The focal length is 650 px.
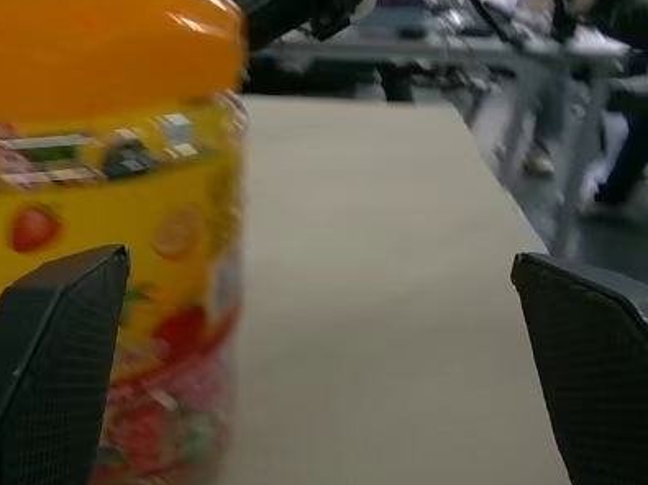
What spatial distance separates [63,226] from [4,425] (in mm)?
127

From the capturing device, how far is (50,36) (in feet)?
0.52

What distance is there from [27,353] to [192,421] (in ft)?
0.59

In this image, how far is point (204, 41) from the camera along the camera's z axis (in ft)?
0.59

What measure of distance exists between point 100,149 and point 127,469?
118mm

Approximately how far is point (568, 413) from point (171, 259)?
0.14m

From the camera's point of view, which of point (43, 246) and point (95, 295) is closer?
point (95, 295)

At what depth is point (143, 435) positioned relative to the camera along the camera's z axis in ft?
0.73

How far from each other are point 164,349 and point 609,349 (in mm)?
159

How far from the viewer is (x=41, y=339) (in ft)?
0.21

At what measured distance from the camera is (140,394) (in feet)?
0.69

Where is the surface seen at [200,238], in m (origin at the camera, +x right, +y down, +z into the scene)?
(-0.039, -0.001, 0.202)

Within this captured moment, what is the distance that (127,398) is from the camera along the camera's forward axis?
0.687ft

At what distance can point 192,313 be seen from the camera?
21.1 cm

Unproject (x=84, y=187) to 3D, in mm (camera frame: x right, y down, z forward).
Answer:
(-65, -15, 173)

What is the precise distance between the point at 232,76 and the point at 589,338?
141mm

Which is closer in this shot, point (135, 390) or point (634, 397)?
point (634, 397)

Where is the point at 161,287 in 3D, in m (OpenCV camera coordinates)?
(-0.050, 0.014, 0.197)

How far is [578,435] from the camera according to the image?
0.08 metres

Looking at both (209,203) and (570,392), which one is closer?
(570,392)

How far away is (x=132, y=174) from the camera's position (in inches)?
7.03
